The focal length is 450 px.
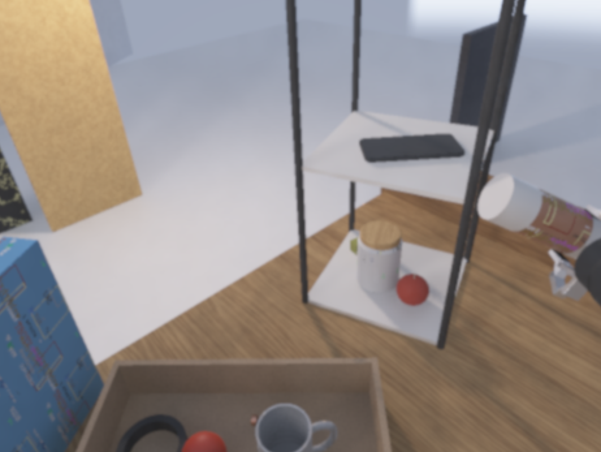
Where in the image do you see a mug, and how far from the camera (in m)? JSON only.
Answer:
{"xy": [286, 438], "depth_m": 0.650}

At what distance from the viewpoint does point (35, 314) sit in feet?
1.898

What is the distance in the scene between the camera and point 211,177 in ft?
8.492

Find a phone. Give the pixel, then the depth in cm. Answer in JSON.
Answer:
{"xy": [410, 147], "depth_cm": 72.8}

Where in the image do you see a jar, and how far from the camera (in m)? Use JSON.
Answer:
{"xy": [379, 257], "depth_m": 0.828}

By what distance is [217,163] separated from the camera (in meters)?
2.729

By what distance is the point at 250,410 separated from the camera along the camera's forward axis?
2.300ft

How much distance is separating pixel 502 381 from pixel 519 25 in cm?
55.2

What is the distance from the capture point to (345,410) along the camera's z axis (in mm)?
695

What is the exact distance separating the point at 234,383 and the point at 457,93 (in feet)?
6.594

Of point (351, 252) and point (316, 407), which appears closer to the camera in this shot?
point (316, 407)

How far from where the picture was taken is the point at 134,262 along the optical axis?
1.998 meters

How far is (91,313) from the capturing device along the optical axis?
5.768ft

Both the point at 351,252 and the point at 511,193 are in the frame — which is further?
the point at 351,252

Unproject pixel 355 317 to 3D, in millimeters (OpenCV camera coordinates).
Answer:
(102, 168, 846)

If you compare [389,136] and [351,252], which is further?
[351,252]

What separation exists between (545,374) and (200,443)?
541 mm

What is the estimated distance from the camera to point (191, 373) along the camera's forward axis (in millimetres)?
699

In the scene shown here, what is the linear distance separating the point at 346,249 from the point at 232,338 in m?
0.324

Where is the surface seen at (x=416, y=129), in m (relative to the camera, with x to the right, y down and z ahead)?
(0.207, -0.172, 0.803)
